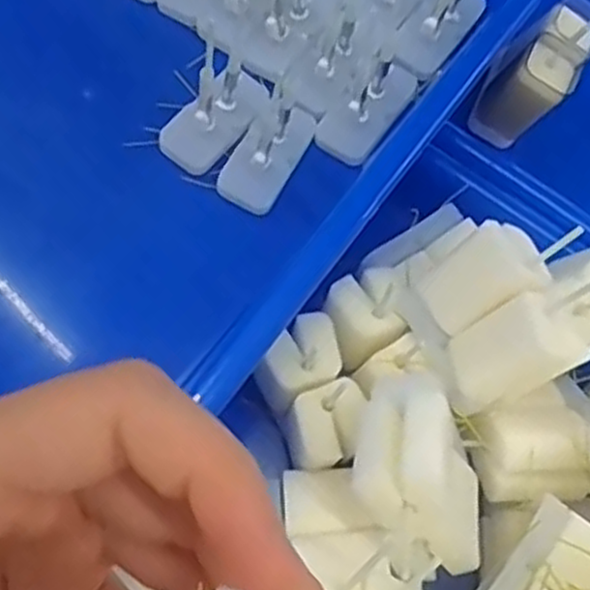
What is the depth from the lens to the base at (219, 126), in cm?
29.0
